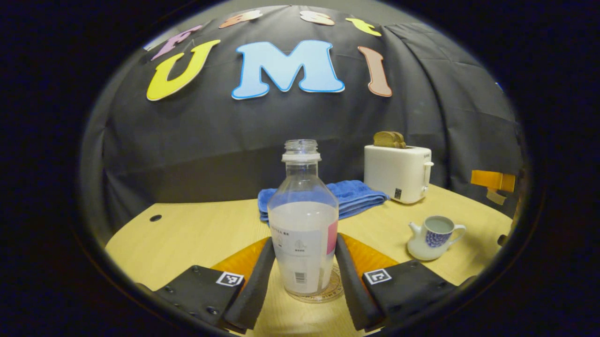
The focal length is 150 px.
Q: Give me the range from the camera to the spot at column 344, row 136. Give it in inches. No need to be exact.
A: 19 inches.
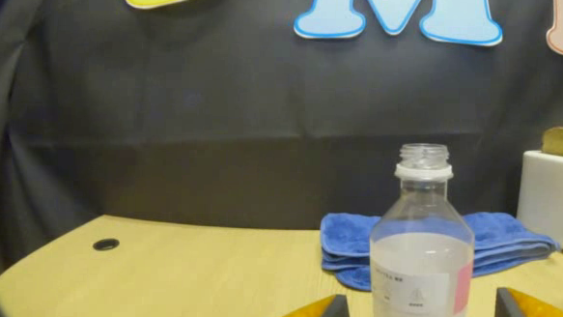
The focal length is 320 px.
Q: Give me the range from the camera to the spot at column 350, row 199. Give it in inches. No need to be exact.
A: 21 inches.
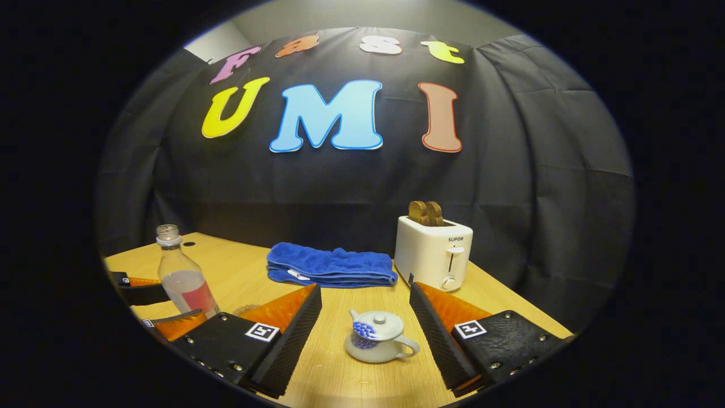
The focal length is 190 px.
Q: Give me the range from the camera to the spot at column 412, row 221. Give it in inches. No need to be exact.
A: 16 inches.
